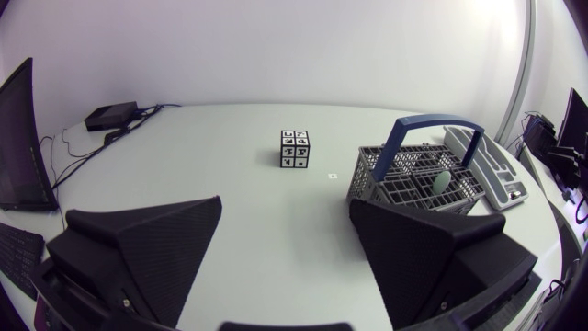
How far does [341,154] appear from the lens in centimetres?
50.8

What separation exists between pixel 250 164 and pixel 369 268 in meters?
0.326

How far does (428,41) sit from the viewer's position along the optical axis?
595 millimetres

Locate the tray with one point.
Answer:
(487, 160)

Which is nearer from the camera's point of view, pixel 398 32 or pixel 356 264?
pixel 356 264

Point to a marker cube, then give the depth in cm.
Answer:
[294,149], 42.9 cm

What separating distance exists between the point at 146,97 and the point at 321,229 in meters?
0.799

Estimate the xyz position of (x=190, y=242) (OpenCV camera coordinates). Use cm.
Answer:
(-3.8, 3.7, 7.2)

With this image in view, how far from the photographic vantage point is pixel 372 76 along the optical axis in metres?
0.694

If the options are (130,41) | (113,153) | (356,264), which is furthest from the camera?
(130,41)

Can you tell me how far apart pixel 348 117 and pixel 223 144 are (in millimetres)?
415

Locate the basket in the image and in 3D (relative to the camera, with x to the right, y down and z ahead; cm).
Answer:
[413, 179], at (19.2, 4.4, 26.7)

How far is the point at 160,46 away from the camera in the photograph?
1.910ft

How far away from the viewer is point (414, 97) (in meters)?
0.741

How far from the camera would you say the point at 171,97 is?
704mm

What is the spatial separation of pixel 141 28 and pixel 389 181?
86.7 cm

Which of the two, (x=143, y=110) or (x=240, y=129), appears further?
(x=143, y=110)

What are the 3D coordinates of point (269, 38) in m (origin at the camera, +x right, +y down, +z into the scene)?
(-0.051, -0.364, 0.608)

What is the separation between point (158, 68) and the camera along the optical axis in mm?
630

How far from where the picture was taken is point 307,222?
344mm
